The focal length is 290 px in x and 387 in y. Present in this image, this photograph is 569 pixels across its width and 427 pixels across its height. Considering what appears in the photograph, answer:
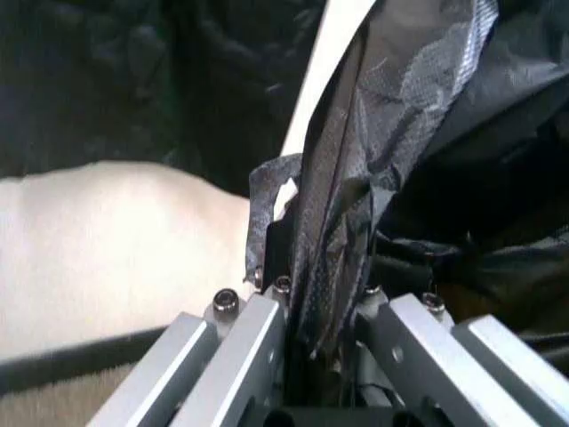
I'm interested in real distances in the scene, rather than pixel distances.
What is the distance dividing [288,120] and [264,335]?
356 millimetres

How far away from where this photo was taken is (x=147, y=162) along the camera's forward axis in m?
0.38

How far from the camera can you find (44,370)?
43.8cm

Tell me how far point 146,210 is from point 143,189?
2.7 centimetres

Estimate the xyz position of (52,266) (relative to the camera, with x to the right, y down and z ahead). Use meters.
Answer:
(-0.308, 0.050, 0.382)

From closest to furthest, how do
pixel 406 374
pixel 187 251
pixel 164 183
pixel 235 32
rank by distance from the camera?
1. pixel 406 374
2. pixel 235 32
3. pixel 164 183
4. pixel 187 251

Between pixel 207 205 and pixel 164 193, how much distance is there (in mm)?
70

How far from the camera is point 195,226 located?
0.47 meters

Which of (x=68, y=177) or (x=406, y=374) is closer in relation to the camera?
(x=406, y=374)

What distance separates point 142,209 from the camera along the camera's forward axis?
16.33 inches

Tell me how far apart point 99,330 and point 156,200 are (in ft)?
0.64

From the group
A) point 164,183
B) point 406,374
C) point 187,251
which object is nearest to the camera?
point 406,374

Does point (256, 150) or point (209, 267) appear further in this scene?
point (209, 267)

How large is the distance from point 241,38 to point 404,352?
337mm

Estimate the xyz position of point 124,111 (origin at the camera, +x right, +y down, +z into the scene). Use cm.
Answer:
(-17.8, -8.9, 32.3)

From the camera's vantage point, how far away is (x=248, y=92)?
37.9 centimetres

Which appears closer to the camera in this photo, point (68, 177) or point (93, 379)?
point (68, 177)

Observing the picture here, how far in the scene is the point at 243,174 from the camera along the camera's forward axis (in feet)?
1.42

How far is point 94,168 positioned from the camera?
0.36 metres

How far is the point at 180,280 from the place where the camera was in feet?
1.66

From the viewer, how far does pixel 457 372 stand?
62 millimetres

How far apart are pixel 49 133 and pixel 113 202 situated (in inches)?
5.03

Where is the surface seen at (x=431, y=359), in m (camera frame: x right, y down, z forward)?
(0.034, 0.025, 0.066)
